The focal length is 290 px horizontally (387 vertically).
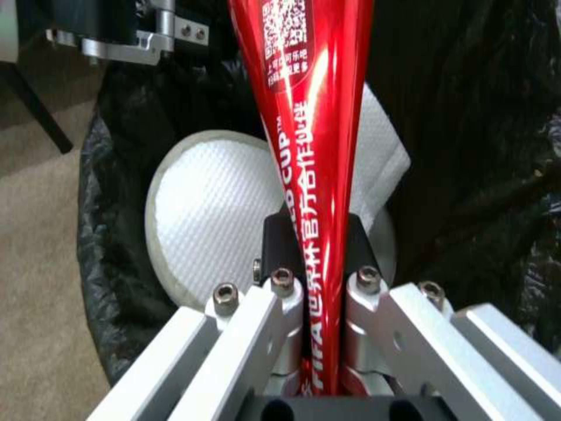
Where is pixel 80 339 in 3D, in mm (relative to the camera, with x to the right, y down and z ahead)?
(-322, 155, 452)

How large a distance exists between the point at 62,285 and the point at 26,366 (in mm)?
98

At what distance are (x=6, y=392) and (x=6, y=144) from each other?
40.9 cm

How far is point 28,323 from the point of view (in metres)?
0.46

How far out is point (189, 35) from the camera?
0.673ft

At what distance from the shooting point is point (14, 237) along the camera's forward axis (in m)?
0.52

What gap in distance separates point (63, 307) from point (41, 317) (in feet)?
0.11

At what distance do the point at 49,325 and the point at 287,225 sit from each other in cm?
53.1

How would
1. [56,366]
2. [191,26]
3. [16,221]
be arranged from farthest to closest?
[16,221], [56,366], [191,26]

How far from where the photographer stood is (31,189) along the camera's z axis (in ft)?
1.85

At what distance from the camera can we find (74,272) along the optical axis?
492 millimetres

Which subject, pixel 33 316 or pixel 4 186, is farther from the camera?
pixel 4 186

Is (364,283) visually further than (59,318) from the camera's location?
No

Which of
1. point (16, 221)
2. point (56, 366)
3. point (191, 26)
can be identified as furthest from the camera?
point (16, 221)

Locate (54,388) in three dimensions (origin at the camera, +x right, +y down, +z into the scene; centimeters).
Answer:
(-34.3, 20.2, 42.6)

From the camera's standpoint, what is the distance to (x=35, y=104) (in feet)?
1.81

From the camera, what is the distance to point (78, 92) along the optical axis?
0.65 metres

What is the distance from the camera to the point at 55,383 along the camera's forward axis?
42.9cm

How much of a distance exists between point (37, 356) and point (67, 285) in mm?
88

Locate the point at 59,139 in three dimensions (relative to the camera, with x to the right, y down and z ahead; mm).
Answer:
(-462, -111, 586)

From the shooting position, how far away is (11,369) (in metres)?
0.44

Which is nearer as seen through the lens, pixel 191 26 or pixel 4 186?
pixel 191 26

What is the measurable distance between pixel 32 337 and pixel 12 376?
0.04m
